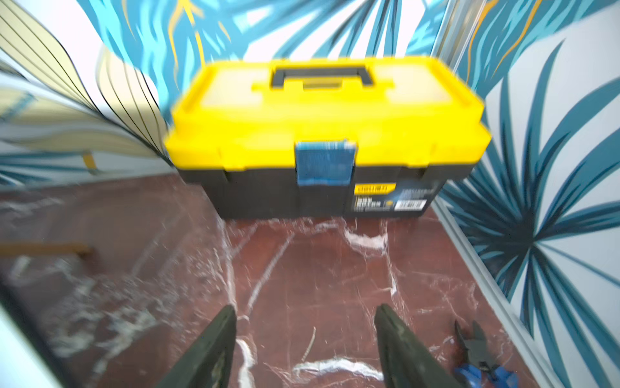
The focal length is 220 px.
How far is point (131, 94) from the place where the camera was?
1.184ft

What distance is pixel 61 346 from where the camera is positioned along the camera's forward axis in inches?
10.15

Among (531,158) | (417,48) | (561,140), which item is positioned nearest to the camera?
(561,140)

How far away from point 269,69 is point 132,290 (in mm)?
335

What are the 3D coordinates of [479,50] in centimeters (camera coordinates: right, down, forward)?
(26.1, -19.4, 32.4)

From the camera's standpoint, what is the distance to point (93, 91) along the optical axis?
1.155ft

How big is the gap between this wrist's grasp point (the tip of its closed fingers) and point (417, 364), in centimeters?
4.5

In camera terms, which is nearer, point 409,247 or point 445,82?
point 445,82

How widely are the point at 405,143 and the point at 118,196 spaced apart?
0.48 m

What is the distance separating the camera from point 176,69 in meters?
0.34

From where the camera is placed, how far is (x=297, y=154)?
0.23 metres

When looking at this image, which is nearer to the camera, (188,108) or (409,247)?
(188,108)

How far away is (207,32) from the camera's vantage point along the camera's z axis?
1.039ft

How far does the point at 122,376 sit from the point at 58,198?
0.35m

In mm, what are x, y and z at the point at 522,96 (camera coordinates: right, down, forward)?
(274, -110, 274)

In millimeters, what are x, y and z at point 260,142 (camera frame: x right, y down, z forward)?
(-47, -47, 231)

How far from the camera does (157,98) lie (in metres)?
0.37

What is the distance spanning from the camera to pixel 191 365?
0.06 m

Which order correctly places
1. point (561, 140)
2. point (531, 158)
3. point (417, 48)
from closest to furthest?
point (561, 140) → point (531, 158) → point (417, 48)

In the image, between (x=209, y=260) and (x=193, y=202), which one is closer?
(x=209, y=260)

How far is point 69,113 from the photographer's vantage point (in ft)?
1.22

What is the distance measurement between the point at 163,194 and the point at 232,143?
10.08 inches

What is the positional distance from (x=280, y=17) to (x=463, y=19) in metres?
0.28

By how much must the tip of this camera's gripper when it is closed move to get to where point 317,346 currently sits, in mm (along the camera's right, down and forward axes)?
(14, 117, 157)

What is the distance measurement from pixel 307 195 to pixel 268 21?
242 mm

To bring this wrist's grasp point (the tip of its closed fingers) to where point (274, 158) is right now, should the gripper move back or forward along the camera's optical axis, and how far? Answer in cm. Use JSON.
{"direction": "forward", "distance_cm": 14.4}

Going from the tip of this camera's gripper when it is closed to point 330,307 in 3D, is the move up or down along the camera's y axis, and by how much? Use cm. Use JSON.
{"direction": "down", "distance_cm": 8.7}
